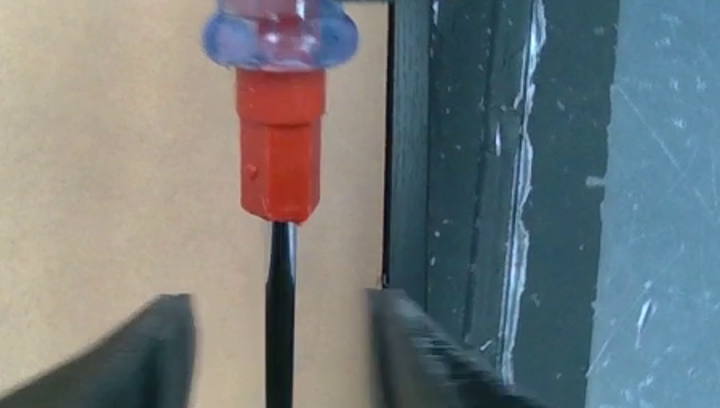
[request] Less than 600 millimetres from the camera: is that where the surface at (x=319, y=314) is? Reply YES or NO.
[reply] YES
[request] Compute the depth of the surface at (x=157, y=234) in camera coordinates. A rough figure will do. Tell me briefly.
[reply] Maybe 259 millimetres.
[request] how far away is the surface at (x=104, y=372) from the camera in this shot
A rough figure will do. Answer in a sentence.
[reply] The depth is 94 millimetres.
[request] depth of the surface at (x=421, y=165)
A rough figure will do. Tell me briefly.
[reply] Somewhere near 302 millimetres.
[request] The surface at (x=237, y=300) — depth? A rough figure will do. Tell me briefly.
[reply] Roughly 270 millimetres.
